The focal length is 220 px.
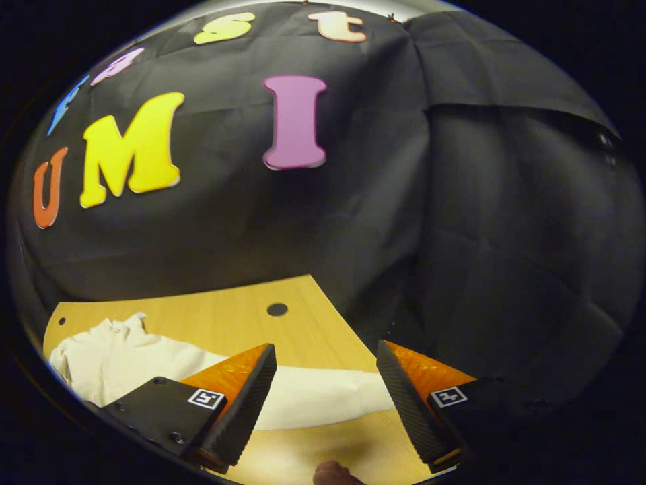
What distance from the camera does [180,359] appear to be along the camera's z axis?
0.31 meters

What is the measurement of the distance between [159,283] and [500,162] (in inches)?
38.77

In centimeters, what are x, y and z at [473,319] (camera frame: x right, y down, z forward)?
(38.5, 22.2, 42.3)

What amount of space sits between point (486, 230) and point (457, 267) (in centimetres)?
14.4

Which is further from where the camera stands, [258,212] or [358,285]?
[358,285]

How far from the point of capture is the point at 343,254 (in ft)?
2.14

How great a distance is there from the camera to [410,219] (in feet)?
2.08

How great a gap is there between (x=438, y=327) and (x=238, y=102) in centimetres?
89.7

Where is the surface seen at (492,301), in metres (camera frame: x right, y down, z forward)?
(0.402, 0.155, 0.377)

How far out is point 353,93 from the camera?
18.82 inches

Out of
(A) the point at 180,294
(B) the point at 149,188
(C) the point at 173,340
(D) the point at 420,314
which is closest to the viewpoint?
(C) the point at 173,340

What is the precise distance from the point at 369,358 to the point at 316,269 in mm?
373

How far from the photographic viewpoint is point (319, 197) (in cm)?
57.4

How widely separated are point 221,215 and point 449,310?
68.0cm

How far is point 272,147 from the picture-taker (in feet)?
1.58

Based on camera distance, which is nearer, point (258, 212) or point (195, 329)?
point (195, 329)

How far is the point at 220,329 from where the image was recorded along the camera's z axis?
420mm

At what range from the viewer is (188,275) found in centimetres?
53.6

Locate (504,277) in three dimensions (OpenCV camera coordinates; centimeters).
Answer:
(41.0, 8.6, 35.6)

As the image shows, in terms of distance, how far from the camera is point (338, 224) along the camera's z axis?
62.0cm

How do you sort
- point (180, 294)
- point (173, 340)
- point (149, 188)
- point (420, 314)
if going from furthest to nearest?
1. point (420, 314)
2. point (180, 294)
3. point (149, 188)
4. point (173, 340)

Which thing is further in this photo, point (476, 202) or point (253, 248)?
point (253, 248)

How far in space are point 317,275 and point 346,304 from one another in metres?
0.16
